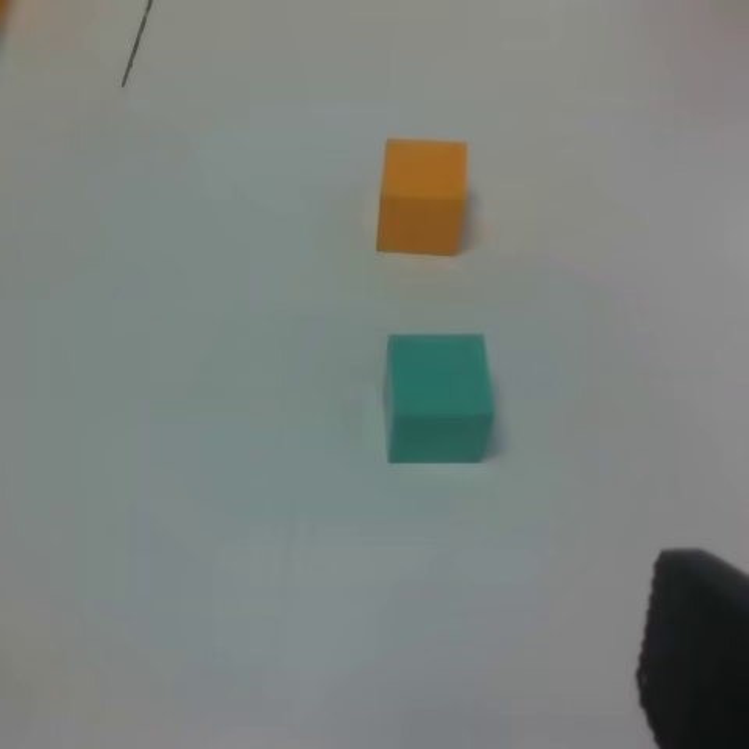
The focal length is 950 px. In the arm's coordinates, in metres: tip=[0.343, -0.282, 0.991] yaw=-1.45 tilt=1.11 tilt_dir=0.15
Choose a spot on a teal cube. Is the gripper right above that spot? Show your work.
Teal cube: at (436, 395)
Where the gripper would land: below the image
Error right in the image ≈ 0.071 m
Error up in the image ≈ 0.187 m
Image right, in the arm's axes = (cos(yaw), sin(yaw)) = (cos(-1.45), sin(-1.45)) = (0.121, -0.993)
Image up, in the arm's axes = (-sin(yaw), cos(yaw)) = (0.993, 0.121)
Move = error right * image right + error up * image up = 0.071 * (0.121, -0.993) + 0.187 * (0.993, 0.121) = (0.194, -0.048) m
New position = tip + move = (0.343, -0.282) + (0.194, -0.048) = (0.537, -0.330) m
Distance to move = sqrt(0.194^2 + (-0.048)^2) = 0.200 m
Lined up (within 0.02 m)? 0.200 >= 0.02, so no
